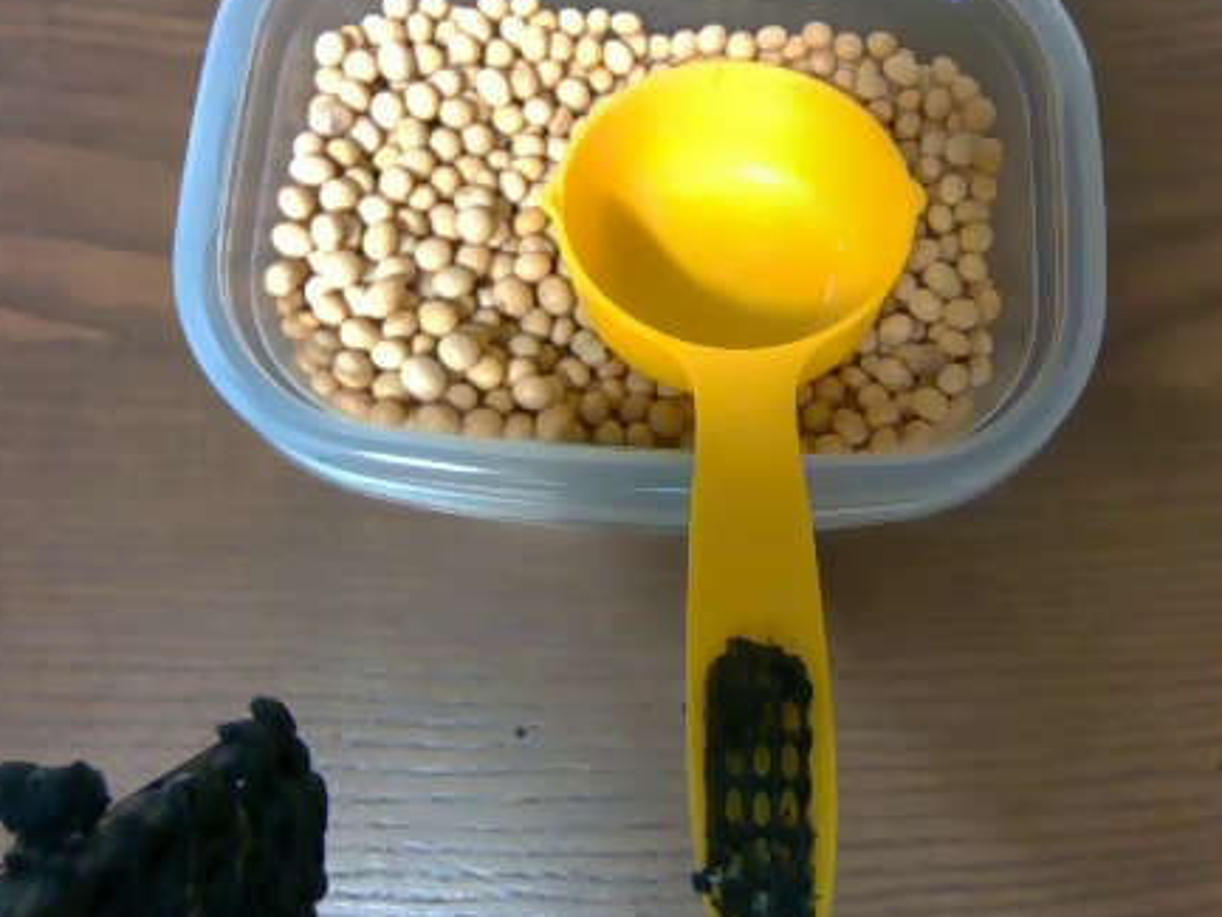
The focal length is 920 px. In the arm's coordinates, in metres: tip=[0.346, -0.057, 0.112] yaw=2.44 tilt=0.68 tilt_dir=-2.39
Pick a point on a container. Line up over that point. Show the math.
Container: pixel (1065, 249)
Spot straight below the gripper: (711, 742)
Error right in the picture ≈ 0.063 m
Error up in the picture ≈ 0.085 m
Picture right, in the arm's axes = (cos(yaw), sin(yaw)) = (cos(2.44), sin(2.44)) = (-0.764, 0.645)
Picture up, in the arm's axes = (-sin(yaw), cos(yaw)) = (-0.645, -0.764)
Move = error right × picture right + error up × picture up = 0.063 × (-0.764, 0.645) + 0.085 × (-0.645, -0.764) = (-0.103, -0.024) m
New position = tip + move = (0.346, -0.057) + (-0.103, -0.024) = (0.243, -0.081) m
Length of the move = √((-0.103)² + (-0.024)²) = 0.106 m
Lined up before the move (within 0.02 m)? 0.106 ≥ 0.02, so no
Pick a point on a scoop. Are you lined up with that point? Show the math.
Scoop: pixel (735, 218)
Spot straight below the gripper: (711, 742)
Error right in the picture ≈ 0.006 m
Error up in the picture ≈ 0.100 m
Picture right, in the arm's axes = (cos(yaw), sin(yaw)) = (cos(2.44), sin(2.44)) = (-0.764, 0.645)
Picture up, in the arm's axes = (-sin(yaw), cos(yaw)) = (-0.645, -0.764)
Move = error right × picture right + error up × picture up = 0.006 × (-0.764, 0.645) + 0.100 × (-0.645, -0.764) = (-0.069, -0.073) m
New position = tip + move = (0.346, -0.057) + (-0.069, -0.073) = (0.277, -0.130) m
Length of the move = √((-0.069)² + (-0.073)²) = 0.100 m
Lined up (within 0.02 m)? 0.100 ≥ 0.02, so no
